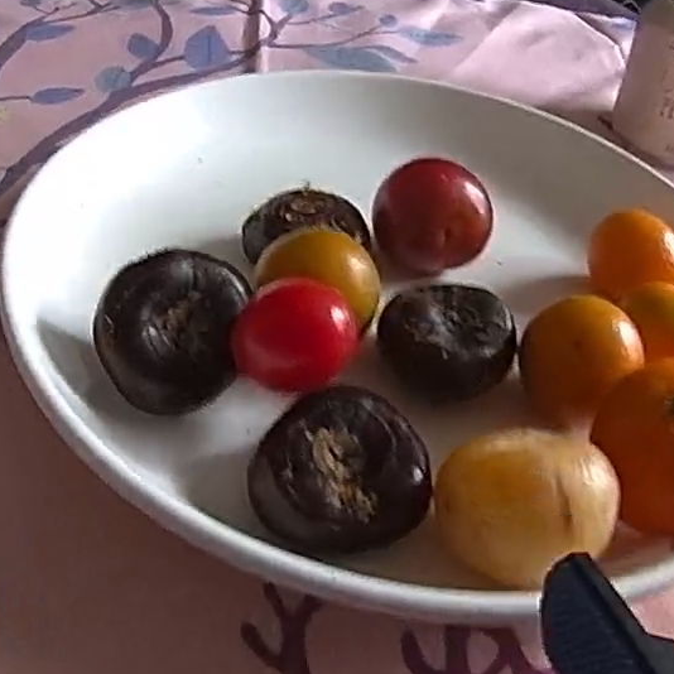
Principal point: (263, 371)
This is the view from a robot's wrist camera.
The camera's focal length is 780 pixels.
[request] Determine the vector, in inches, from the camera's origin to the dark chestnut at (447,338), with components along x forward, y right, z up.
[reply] (8.1, 2.0, 0.2)
